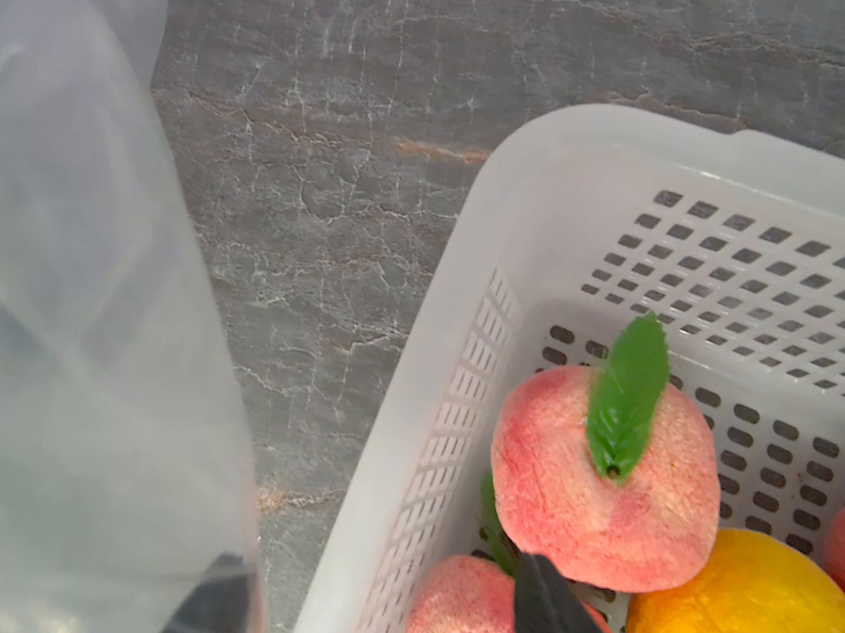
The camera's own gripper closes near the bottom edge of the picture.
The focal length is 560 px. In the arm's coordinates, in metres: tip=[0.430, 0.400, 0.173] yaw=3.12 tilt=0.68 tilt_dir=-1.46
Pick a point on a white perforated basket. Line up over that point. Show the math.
White perforated basket: pixel (524, 162)
Where the gripper would land: (401, 525)
Offset right in the image ≈ 0.035 m
Offset up in the image ≈ 0.093 m
Image right, in the arm's axes = (cos(yaw), sin(yaw)) = (cos(3.12), sin(3.12)) = (-1.000, 0.022)
Image up, in the arm's axes = (-sin(yaw), cos(yaw)) = (-0.022, -1.000)
Move = offset right × image right + offset up × image up = 0.035 × (-1.000, 0.022) + 0.093 × (-0.022, -1.000) = (-0.037, -0.092) m
Goal = tip + move = (0.430, 0.400) + (-0.037, -0.092) = (0.393, 0.308) m
Distance to move = √((-0.037)² + (-0.092)²) = 0.099 m
Lined up before moving (within 0.02 m)? 0.099 ≥ 0.02, so no
